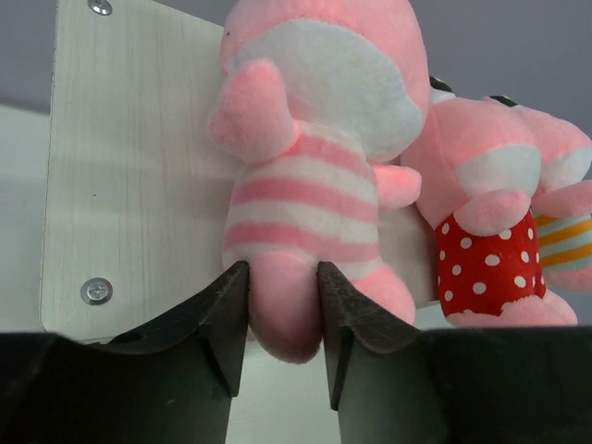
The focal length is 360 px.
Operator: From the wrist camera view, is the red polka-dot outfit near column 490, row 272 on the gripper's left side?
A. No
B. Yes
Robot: A
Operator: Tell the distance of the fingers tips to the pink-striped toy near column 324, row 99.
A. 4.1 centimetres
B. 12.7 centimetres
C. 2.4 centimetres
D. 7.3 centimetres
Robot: D
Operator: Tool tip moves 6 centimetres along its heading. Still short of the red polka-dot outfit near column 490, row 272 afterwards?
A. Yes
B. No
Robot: B
